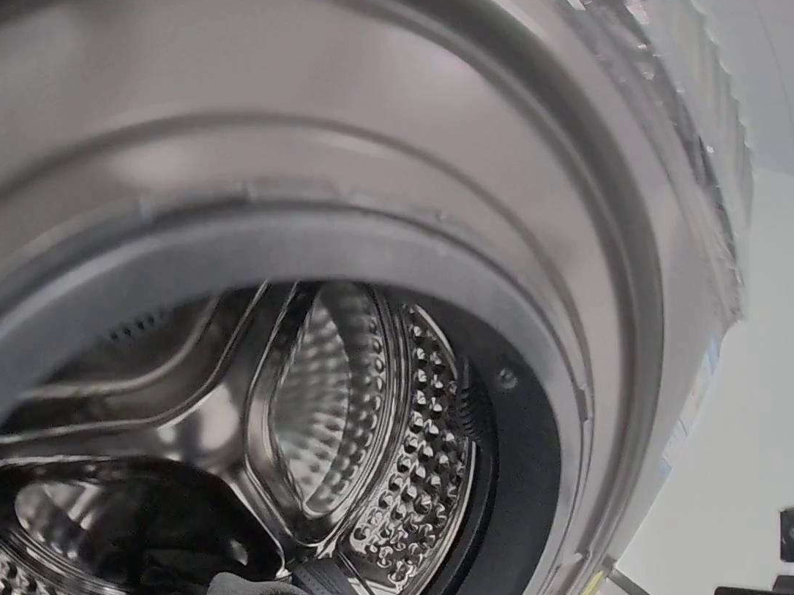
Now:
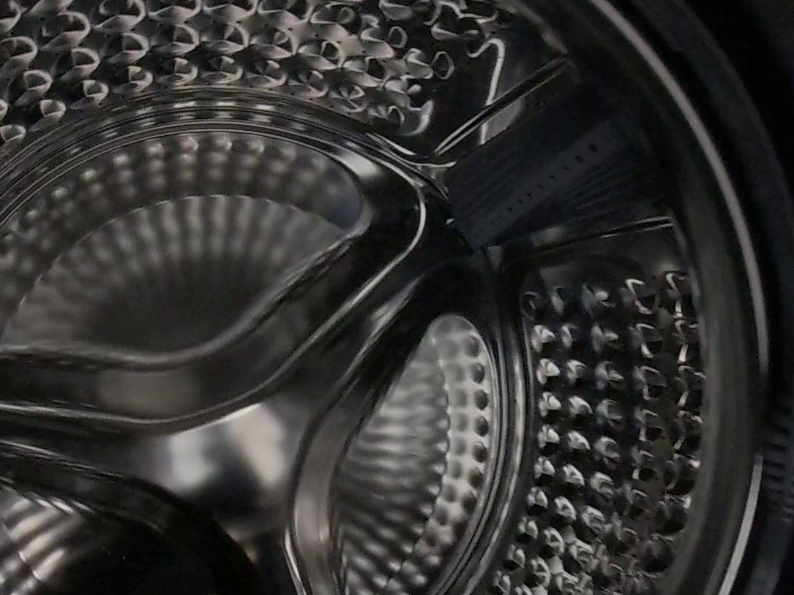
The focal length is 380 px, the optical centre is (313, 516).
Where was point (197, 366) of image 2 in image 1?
[167, 376]
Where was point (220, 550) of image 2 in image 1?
[207, 483]
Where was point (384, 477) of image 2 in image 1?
[308, 401]
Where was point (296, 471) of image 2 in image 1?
[244, 419]
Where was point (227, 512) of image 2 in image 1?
[206, 459]
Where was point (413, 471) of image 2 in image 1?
[328, 392]
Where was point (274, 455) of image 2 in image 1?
[228, 417]
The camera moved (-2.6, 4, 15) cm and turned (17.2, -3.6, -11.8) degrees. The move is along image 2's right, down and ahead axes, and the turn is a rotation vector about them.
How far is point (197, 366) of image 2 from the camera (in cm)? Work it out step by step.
Match in image 1: (167, 376)
Lens distortion: too large to triangulate
Depth by eye ~ 21.0 cm
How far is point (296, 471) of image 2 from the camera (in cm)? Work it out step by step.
Match in image 1: (244, 419)
Lens distortion: small
Corrected for the turn = (244, 419) rotated by (-17.2, 3.6, 11.8) degrees = (279, 526)
Disparity in y = 526 - 471 = 55 px
Pixels from centre = 526 - 516 = 10 px
Depth = (focal length * move down - pixels from centre * move ahead) / disparity = (380 * 4 - 10 * 15) / 55 = (1520 - 150) / 55 = 1370 / 55 = 24.9 cm
